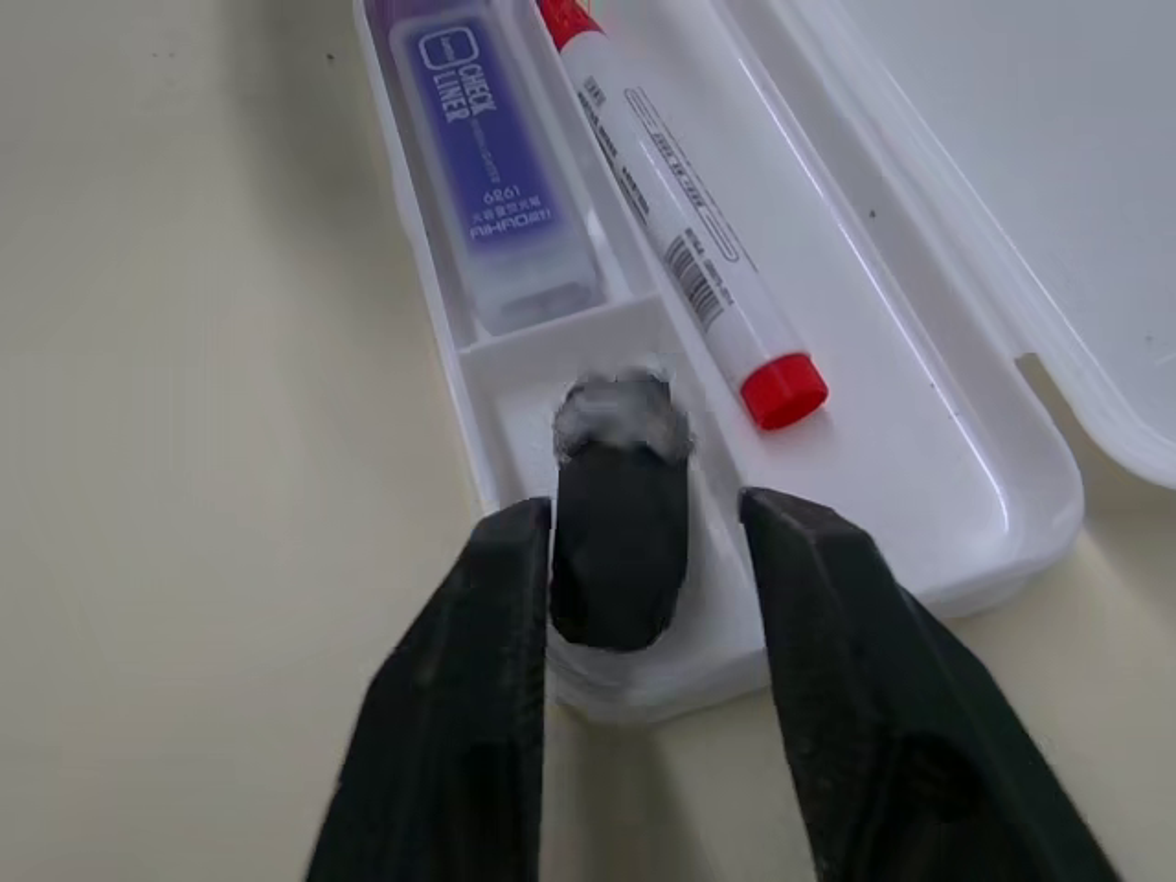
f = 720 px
1. For this image, determine the depth of the purple marker @ (482, 155). In m, please.
Roughly 0.144 m
2. What would you say the width of the small dark stub @ (623, 498) is (m)?
Roughly 0.019 m
3. From end to end, how long is the small dark stub @ (623, 498) (m)?
Roughly 0.040 m
